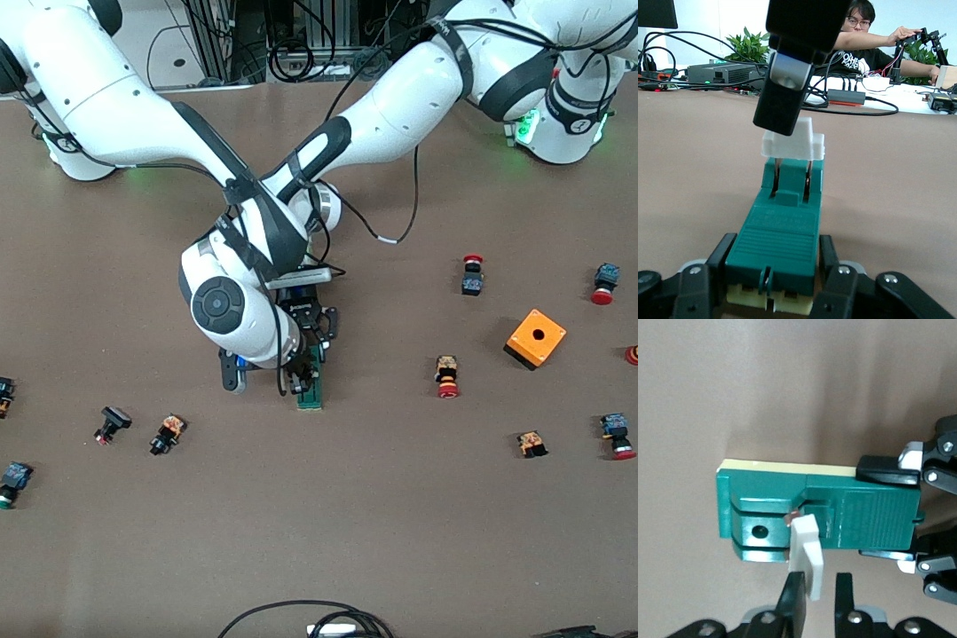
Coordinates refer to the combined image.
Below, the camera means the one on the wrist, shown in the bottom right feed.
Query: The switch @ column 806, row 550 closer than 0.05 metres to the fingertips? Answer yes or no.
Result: yes
